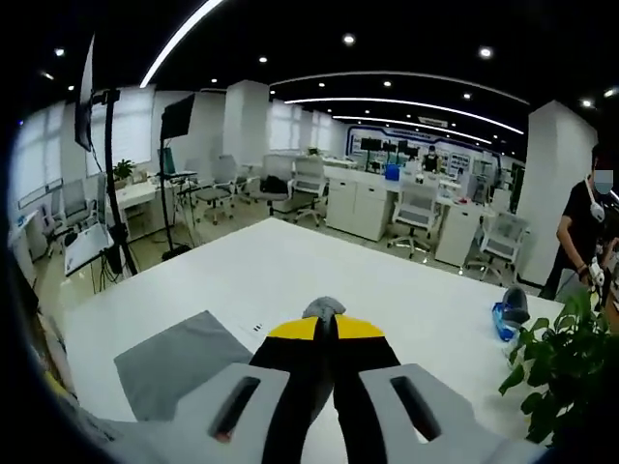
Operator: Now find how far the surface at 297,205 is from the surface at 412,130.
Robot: Somewhere around 451.8 cm.
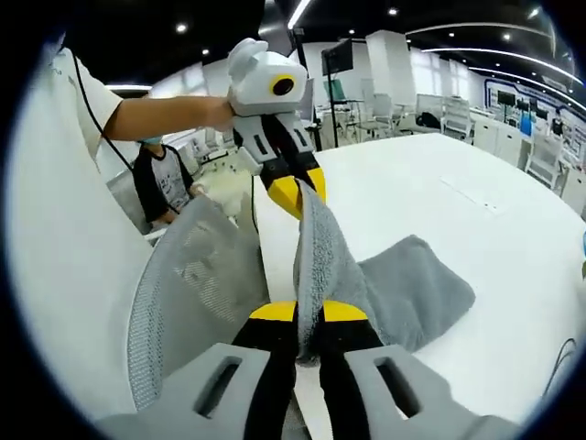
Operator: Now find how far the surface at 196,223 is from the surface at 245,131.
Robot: Somewhere around 21.5 cm.
